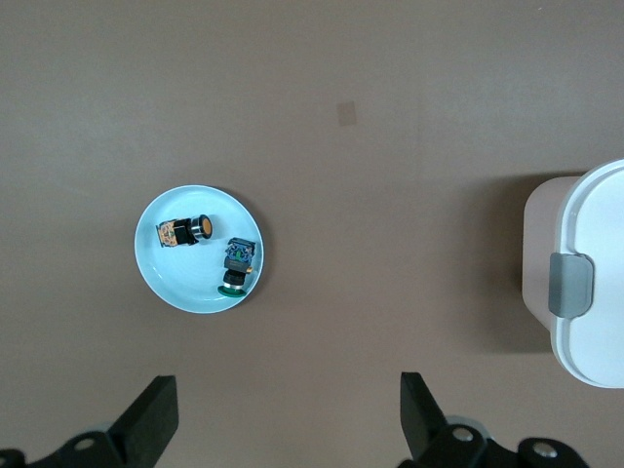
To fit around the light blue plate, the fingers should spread 18 cm.
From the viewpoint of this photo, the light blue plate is 55 cm away.
